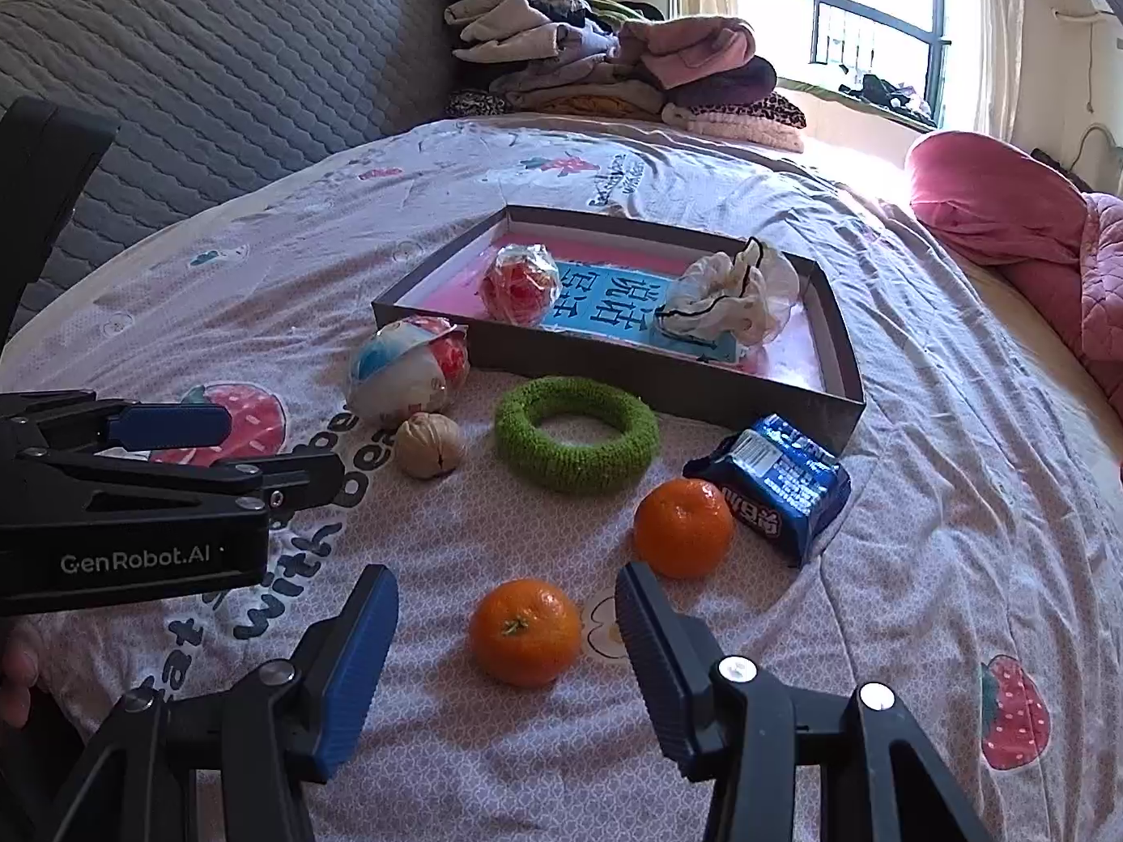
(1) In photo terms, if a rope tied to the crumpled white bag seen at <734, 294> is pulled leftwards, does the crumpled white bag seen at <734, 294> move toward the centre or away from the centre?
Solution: Toward the centre.
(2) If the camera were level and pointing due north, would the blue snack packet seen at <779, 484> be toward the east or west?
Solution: East.
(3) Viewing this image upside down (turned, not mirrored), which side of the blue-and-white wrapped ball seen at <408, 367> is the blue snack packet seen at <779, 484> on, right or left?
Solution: Left.
